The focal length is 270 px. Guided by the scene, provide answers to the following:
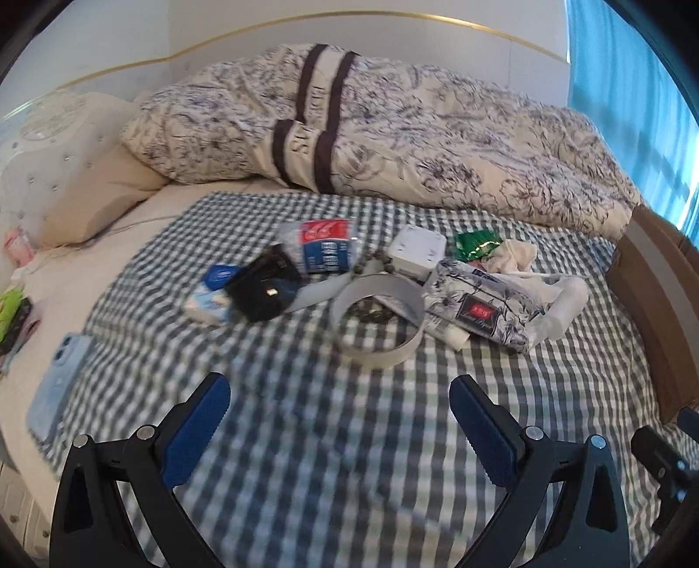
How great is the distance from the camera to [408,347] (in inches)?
8.48

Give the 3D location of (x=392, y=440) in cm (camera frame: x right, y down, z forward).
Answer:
(3.8, 10.2, 17.3)

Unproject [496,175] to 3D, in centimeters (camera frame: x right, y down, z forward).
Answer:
(27.2, -21.4, 37.3)

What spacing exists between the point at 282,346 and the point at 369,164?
332 millimetres

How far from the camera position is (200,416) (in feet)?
0.264

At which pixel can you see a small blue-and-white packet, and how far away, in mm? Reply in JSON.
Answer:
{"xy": [210, 297], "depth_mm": 255}

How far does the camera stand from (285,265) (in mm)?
255

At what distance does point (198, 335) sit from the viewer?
23.9cm

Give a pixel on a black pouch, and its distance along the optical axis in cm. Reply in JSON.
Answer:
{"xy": [264, 289], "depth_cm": 24.8}

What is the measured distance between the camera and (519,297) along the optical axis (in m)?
0.205

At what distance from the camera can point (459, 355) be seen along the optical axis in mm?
223

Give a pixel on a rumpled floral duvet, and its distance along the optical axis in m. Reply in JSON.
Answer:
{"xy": [393, 127], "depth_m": 0.520}

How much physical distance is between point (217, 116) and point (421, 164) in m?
0.471

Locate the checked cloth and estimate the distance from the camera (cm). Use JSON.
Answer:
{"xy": [306, 437], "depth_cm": 17.8}

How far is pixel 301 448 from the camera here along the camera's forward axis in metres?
0.171

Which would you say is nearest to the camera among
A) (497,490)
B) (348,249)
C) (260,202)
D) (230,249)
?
(497,490)

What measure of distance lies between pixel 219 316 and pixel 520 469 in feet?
0.853

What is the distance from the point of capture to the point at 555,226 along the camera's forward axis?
374 mm

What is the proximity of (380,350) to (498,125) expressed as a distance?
65.1 cm

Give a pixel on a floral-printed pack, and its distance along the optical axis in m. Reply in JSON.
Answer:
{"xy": [476, 308], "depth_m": 0.213}

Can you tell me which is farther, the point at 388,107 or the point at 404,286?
the point at 388,107

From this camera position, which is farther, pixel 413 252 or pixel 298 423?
pixel 413 252

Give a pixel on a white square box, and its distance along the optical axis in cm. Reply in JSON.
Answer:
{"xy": [415, 254], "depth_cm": 29.0}
